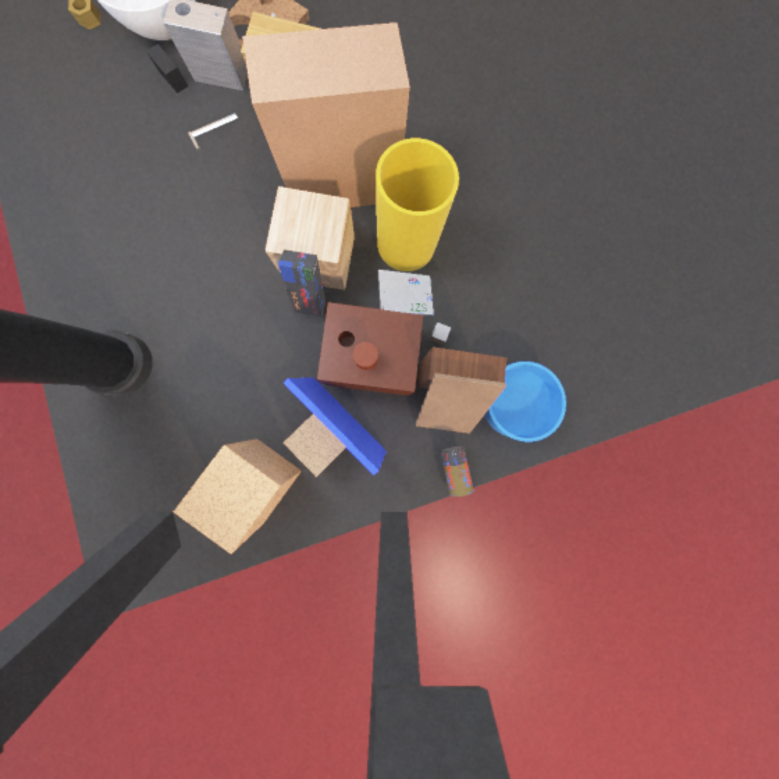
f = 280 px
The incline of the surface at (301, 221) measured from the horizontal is 0°.
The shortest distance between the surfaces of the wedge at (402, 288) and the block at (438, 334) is 0.7 inches.
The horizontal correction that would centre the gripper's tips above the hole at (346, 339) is 5.3 inches.
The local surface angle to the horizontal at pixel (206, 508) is 0°.
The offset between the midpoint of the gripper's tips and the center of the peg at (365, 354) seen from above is 4.4 inches.
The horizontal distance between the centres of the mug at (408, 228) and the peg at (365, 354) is 8.0 inches.
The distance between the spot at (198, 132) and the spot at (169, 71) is 3.4 inches.
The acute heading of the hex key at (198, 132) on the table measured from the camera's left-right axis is 29°.
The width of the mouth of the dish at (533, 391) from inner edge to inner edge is 4.0 inches.
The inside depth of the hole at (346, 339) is 1.0 inches.
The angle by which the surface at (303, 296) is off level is 72°.
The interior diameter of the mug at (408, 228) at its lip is 3.3 inches.
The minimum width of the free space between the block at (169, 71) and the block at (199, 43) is 0.5 inches.
